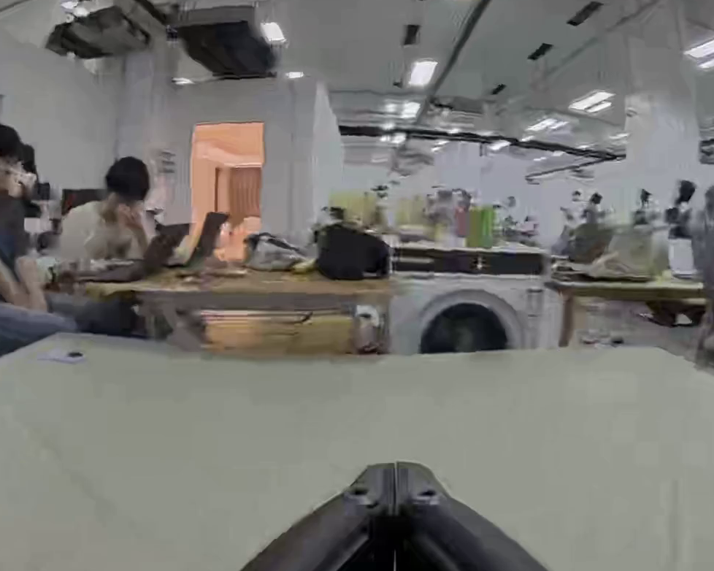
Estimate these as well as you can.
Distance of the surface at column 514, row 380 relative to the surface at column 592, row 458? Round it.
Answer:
Approximately 0.38 m.
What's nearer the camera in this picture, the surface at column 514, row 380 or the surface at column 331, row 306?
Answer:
Should be the surface at column 514, row 380.
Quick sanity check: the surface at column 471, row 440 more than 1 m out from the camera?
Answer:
Nope
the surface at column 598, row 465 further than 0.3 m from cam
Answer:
Yep
